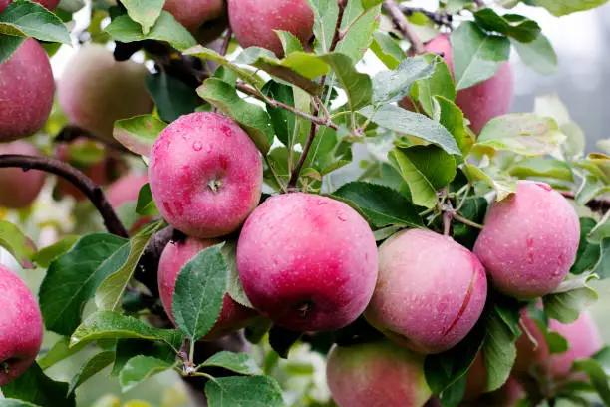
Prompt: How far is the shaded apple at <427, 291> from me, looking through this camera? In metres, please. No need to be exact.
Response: ~0.69 m.

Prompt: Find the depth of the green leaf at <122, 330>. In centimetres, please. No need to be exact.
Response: ~62 cm.

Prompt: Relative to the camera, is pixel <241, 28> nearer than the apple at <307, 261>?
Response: Nope.

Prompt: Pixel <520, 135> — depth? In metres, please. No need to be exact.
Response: ~0.75 m.

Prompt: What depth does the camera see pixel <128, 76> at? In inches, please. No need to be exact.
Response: ~38 in.

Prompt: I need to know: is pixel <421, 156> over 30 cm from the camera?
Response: Yep.

